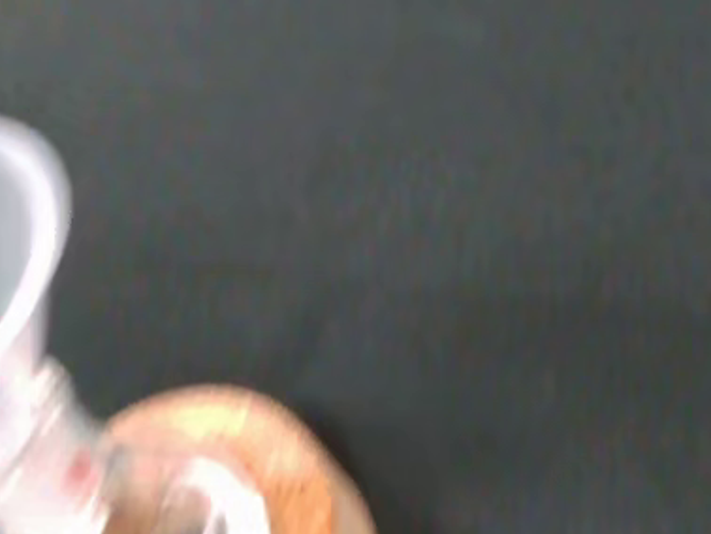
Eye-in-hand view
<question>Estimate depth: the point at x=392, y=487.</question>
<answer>approx. 0.273 meters</answer>
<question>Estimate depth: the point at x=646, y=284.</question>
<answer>approx. 0.279 meters</answer>
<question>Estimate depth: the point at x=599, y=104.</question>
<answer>approx. 0.317 meters</answer>
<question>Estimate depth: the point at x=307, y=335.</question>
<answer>approx. 0.307 meters</answer>
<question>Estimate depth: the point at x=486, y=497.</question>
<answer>approx. 0.263 meters</answer>
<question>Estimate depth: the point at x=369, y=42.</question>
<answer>approx. 0.363 meters</answer>
